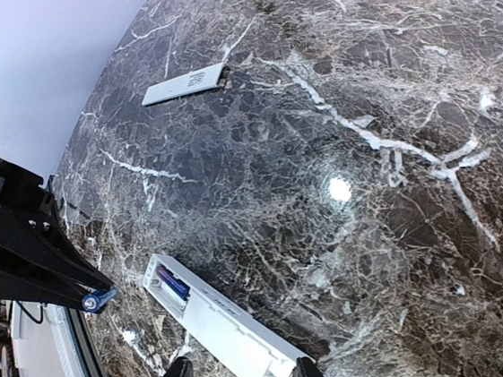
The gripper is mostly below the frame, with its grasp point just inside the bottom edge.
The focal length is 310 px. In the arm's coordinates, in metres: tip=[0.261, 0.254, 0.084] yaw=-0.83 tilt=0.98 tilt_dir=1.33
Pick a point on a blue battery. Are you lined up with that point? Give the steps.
Blue battery: at (96, 299)
Where the gripper would land if it went straight down: (334, 346)
Gap right in the image ≈ -0.100 m
Gap up in the image ≈ 0.024 m
Image right, in the arm's axes = (cos(yaw), sin(yaw)) = (cos(-0.83), sin(-0.83)) = (0.675, -0.738)
Image up, in the arm's axes = (-sin(yaw), cos(yaw)) = (0.738, 0.675)
Move = gap right × image right + gap up × image up = -0.100 × (0.675, -0.738) + 0.024 × (0.738, 0.675) = (-0.050, 0.090) m
Goal = tip + move = (0.261, 0.254) + (-0.050, 0.090) = (0.211, 0.344) m
Length of the move = √((-0.050)² + 0.090²) = 0.103 m
Lined up (within 0.02 m)? 0.103 ≥ 0.02, so no
